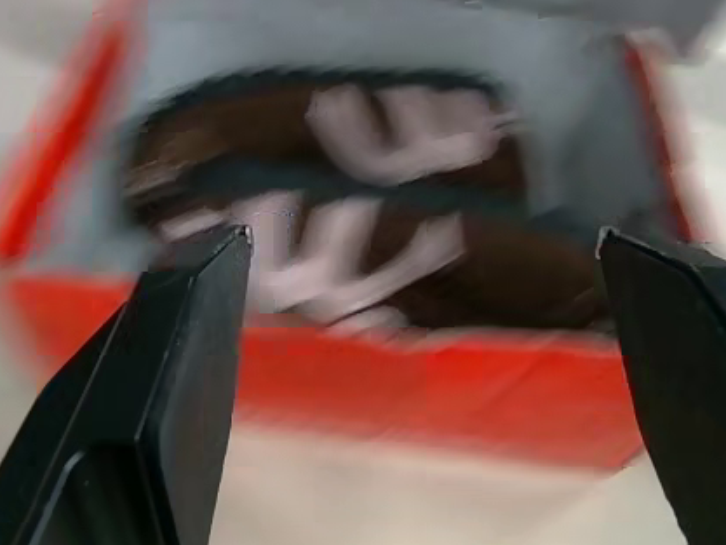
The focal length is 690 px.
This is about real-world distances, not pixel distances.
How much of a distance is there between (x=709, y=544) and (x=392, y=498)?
6.15 inches

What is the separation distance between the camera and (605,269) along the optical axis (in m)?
0.104

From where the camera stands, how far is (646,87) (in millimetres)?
231

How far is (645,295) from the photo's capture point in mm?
89

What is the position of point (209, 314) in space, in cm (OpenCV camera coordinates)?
(-1.7, 0.5, 7.8)

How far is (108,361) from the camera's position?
2.66 inches

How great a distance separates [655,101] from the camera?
0.227 m

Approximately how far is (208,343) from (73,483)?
0.070 ft

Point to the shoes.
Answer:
(356,201)

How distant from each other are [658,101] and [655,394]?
6.70 inches

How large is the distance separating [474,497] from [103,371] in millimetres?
179

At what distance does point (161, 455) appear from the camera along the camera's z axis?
0.204 ft

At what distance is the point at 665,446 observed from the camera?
0.083 m

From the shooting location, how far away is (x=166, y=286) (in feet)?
0.249

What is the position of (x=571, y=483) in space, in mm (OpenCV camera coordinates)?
(68, 68, 227)
